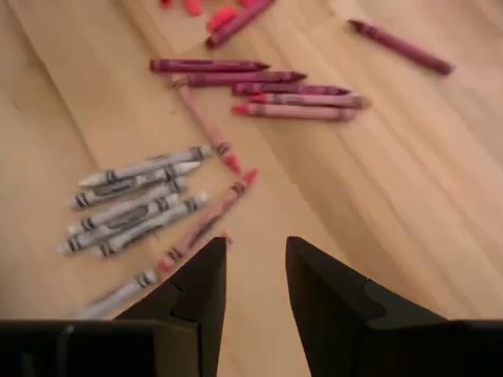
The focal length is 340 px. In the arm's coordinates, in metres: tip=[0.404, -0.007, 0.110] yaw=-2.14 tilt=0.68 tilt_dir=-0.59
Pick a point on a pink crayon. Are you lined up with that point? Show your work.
Pink crayon: pixel (248, 109)
Where the gripper would land, going straight down: (242, 275)
Error right in the picture ≈ 0.004 m
Error up in the picture ≈ 0.118 m
Picture right, in the arm's axes = (cos(yaw), sin(yaw)) = (cos(-2.14), sin(-2.14)) = (-0.539, -0.842)
Picture up, in the arm's axes = (-sin(yaw), cos(yaw)) = (0.842, -0.539)
Move = error right × picture right + error up × picture up = 0.004 × (-0.539, -0.842) + 0.118 × (0.842, -0.539) = (0.097, -0.067) m
New position = tip + move = (0.404, -0.007) + (0.097, -0.067) = (0.501, -0.074) m
Distance to move = √(0.097² + (-0.067)²) = 0.118 m
Lined up (within 0.02 m)? 0.118 ≥ 0.02, so no
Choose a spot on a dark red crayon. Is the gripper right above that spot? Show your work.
Dark red crayon: pixel (172, 66)
Where the gripper would land, going straight down: (242, 275)
Error right in the picture ≈ -0.053 m
Error up in the picture ≈ 0.154 m
Picture right, in the arm's axes = (cos(yaw), sin(yaw)) = (cos(-2.14), sin(-2.14)) = (-0.539, -0.842)
Picture up, in the arm's axes = (-sin(yaw), cos(yaw)) = (0.842, -0.539)
Move = error right × picture right + error up × picture up = -0.053 × (-0.539, -0.842) + 0.154 × (0.842, -0.539) = (0.158, -0.038) m
New position = tip + move = (0.404, -0.007) + (0.158, -0.038) = (0.562, -0.045) m
Distance to move = √(0.158² + (-0.038)²) = 0.163 m
Lined up (within 0.02 m)? 0.163 ≥ 0.02, so no
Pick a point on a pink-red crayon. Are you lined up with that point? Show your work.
Pink-red crayon: pixel (381, 37)
Where the gripper would land, going straight down: (242, 275)
Error right in the picture ≈ 0.115 m
Error up in the picture ≈ 0.190 m
Picture right, in the arm's axes = (cos(yaw), sin(yaw)) = (cos(-2.14), sin(-2.14)) = (-0.539, -0.842)
Picture up, in the arm's axes = (-sin(yaw), cos(yaw)) = (0.842, -0.539)
Move = error right × picture right + error up × picture up = 0.115 × (-0.539, -0.842) + 0.190 × (0.842, -0.539) = (0.098, -0.199) m
New position = tip + move = (0.404, -0.007) + (0.098, -0.199) = (0.502, -0.206) m
Distance to move = √(0.098² + (-0.199)²) = 0.222 m
Lined up (within 0.02 m)? 0.222 ≥ 0.02, so no
